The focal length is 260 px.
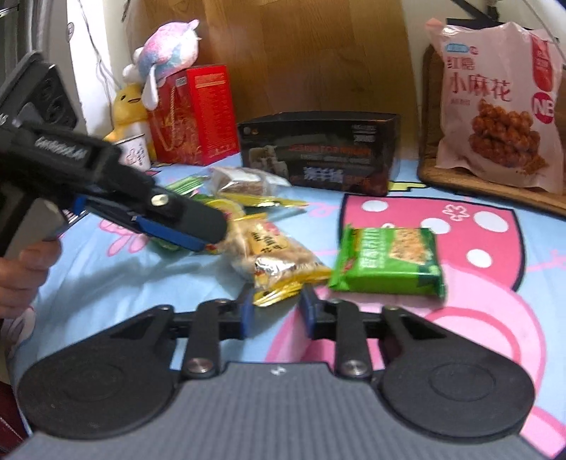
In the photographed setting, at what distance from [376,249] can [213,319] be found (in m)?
0.12

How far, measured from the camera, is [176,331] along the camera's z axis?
0.276 ft

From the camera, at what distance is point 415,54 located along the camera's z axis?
1.035 feet

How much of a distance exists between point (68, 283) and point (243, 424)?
0.849 ft

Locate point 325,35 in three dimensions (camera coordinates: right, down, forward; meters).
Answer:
(0.086, -0.328, 0.357)

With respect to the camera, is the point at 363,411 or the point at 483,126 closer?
the point at 363,411

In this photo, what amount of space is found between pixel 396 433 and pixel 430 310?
0.393 ft

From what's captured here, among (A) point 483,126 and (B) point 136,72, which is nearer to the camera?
(A) point 483,126

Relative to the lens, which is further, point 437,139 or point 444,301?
point 437,139

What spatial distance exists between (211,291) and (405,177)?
0.937 feet

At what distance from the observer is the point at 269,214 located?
0.856ft

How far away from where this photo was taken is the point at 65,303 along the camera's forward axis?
174 mm

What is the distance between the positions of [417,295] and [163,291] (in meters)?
0.18

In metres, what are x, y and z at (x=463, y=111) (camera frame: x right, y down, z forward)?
(0.259, -0.158, 0.267)

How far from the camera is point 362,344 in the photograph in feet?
0.21

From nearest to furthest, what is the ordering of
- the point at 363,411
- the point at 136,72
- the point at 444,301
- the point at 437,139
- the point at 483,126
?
the point at 363,411
the point at 444,301
the point at 483,126
the point at 437,139
the point at 136,72

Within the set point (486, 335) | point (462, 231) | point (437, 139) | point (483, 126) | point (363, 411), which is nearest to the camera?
point (363, 411)

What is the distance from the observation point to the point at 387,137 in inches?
9.59

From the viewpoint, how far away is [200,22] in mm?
449

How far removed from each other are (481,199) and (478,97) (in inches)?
5.70

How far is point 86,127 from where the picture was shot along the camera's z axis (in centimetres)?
67.6

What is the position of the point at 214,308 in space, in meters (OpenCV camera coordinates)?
(-0.022, 0.029, 0.088)

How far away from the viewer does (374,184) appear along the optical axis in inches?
10.64
